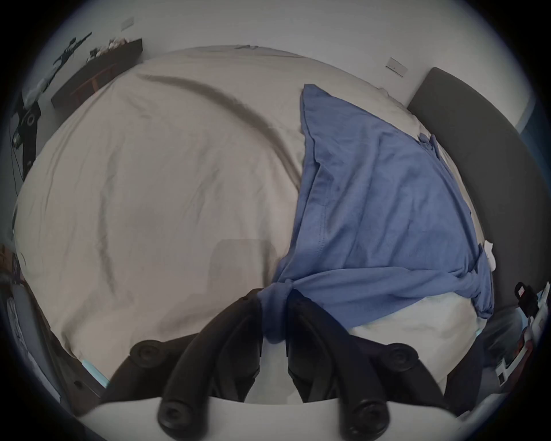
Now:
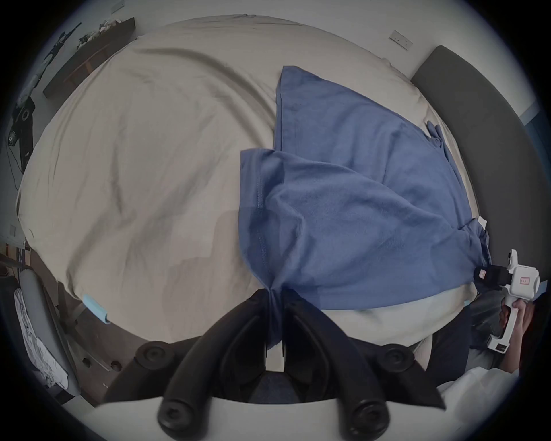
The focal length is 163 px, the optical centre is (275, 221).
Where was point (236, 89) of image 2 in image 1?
[249, 134]
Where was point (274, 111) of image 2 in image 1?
[301, 169]
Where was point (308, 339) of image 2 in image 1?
on the gripper
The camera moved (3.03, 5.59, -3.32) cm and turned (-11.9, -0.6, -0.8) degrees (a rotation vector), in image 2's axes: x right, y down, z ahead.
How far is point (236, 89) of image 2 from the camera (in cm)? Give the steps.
In image 1: (249, 134)
Lens distortion: too large to triangulate
Depth by eye ~ 18.5 cm
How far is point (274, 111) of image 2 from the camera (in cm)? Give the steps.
In image 1: (301, 169)
Lens distortion: too large to triangulate
Depth by eye ~ 17.8 cm
